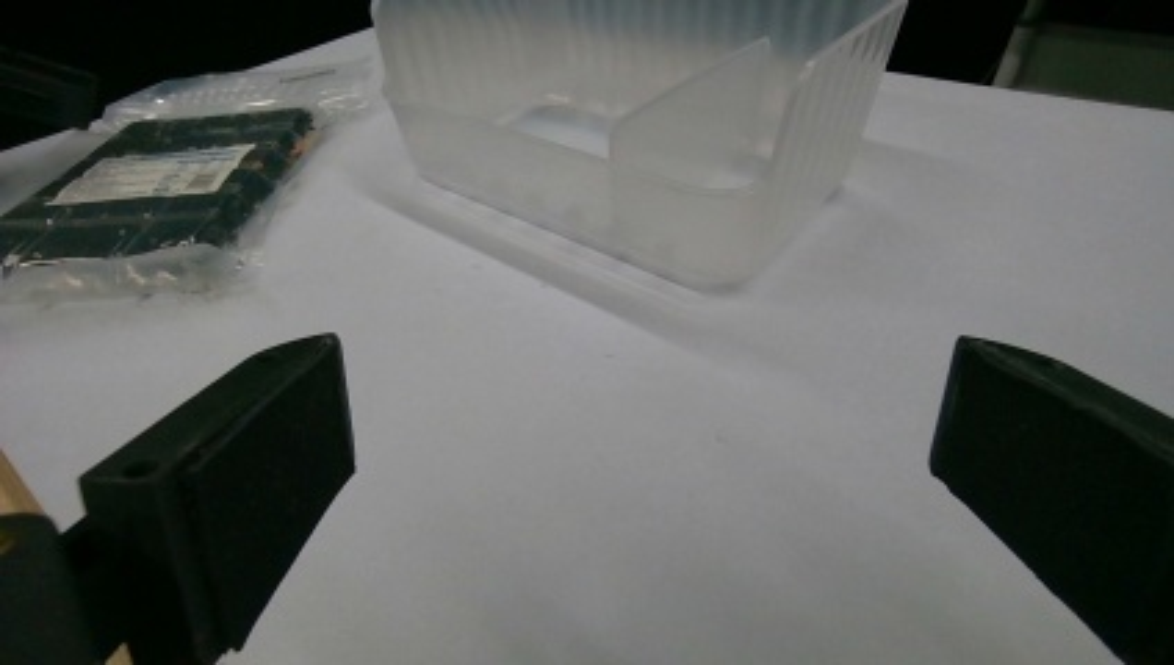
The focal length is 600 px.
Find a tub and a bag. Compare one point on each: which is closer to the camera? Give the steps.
Tub: at (638, 126), depth ≈ 24.4 cm
Bag: at (153, 178), depth ≈ 33.3 cm
Compare the depths: 24.4 < 33.3
Answer: tub
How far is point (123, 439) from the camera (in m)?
0.214
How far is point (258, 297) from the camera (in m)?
0.272
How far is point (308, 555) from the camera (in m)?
0.176
